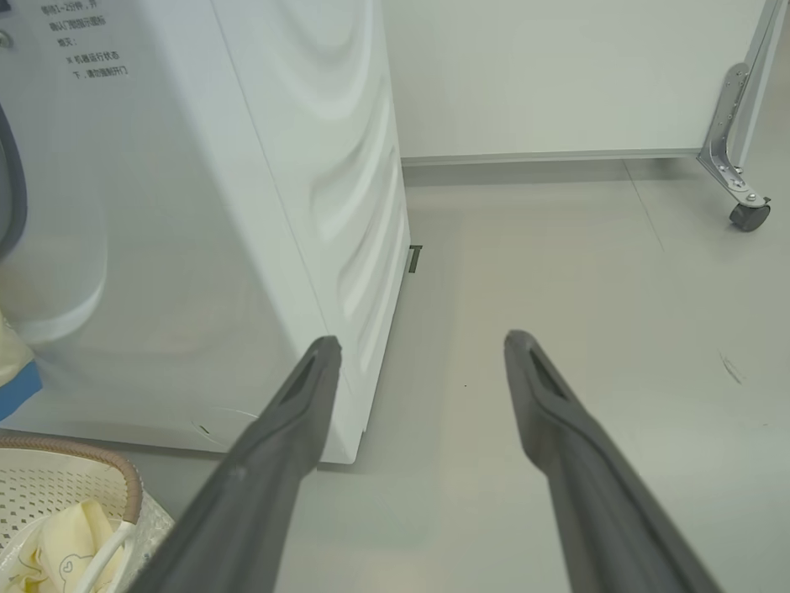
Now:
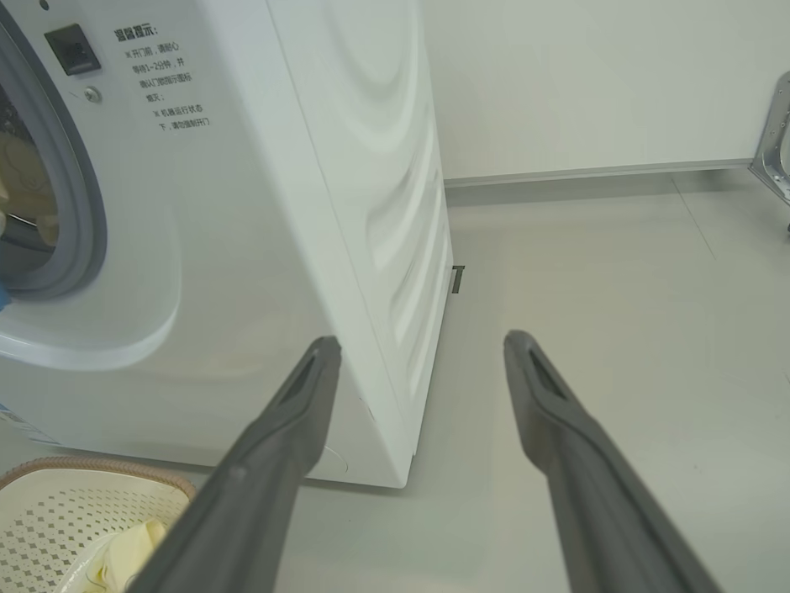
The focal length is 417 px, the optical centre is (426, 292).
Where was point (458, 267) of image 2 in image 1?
[415, 246]
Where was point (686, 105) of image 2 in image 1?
[640, 93]
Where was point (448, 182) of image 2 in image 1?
[405, 161]
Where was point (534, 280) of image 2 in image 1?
[489, 261]
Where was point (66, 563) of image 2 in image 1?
out of view
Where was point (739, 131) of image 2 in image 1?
[689, 121]
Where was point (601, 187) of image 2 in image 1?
[558, 171]
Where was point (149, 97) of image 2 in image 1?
[60, 41]
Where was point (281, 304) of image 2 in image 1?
[216, 273]
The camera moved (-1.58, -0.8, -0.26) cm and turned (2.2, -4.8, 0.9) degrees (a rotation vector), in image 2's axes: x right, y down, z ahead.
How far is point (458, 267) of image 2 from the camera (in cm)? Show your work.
In image 1: (415, 246)
Lens distortion: small
Without the rotation = (415, 246) rotated by (-2.2, 4.8, -0.9) degrees = (449, 262)
Parallax in x = 449 − 458 = -9 px, too small to triangulate
Depth by eye ≈ 77.8 cm
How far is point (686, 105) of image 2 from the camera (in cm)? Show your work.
In image 1: (640, 93)
Lens distortion: small
Without the rotation = (640, 93) rotated by (-2.2, 4.8, -0.9) degrees = (679, 100)
Parallax in x = 679 − 686 = -7 px, too small to triangulate
Depth by eye ≈ 71.0 cm
